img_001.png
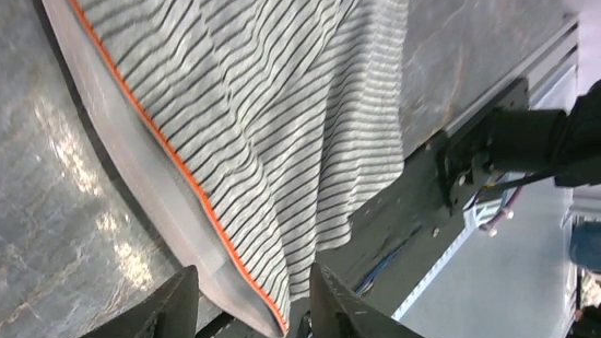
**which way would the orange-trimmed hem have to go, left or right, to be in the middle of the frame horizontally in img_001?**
Right

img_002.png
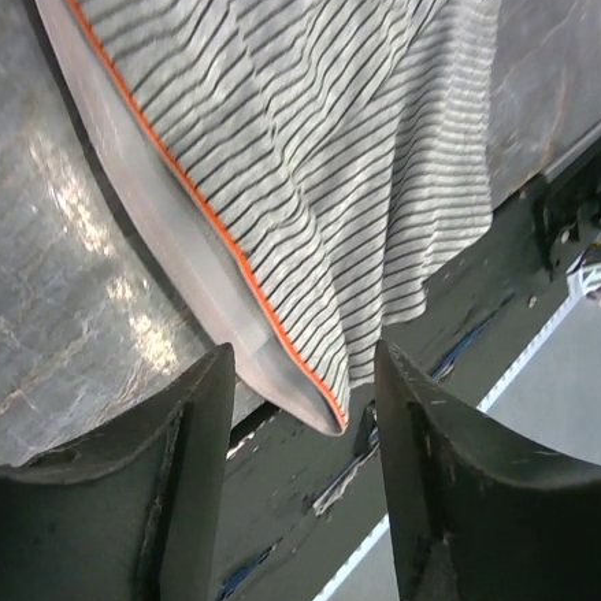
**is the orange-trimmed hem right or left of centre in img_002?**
Left

